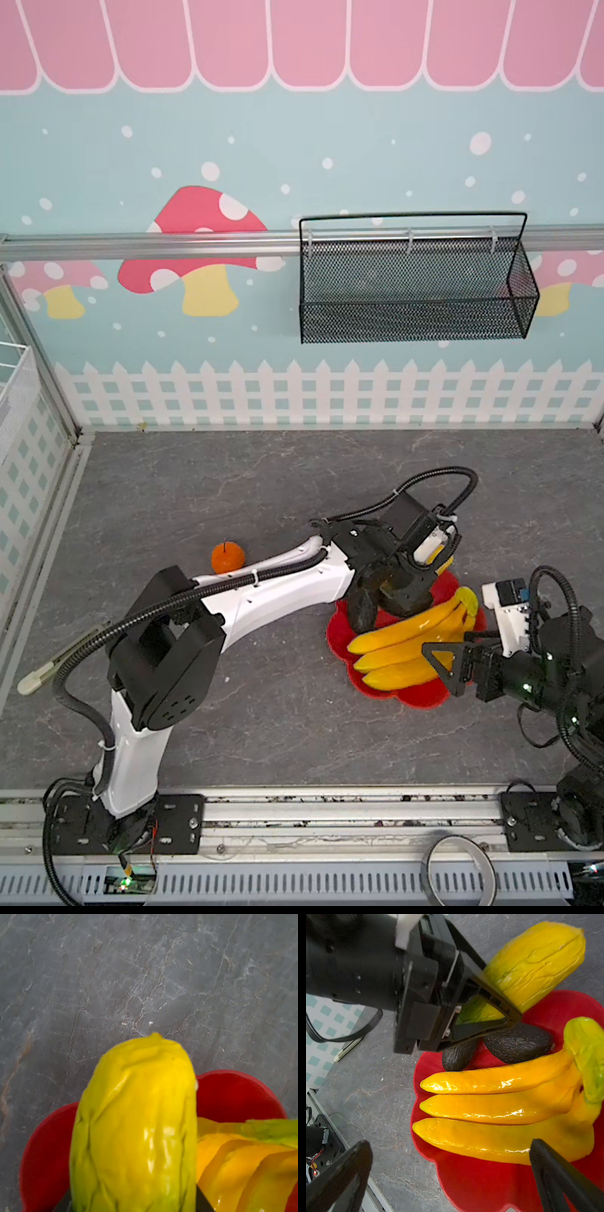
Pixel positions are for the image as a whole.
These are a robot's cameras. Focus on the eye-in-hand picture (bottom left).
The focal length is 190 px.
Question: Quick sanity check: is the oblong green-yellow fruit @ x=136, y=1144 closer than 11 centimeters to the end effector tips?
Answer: yes

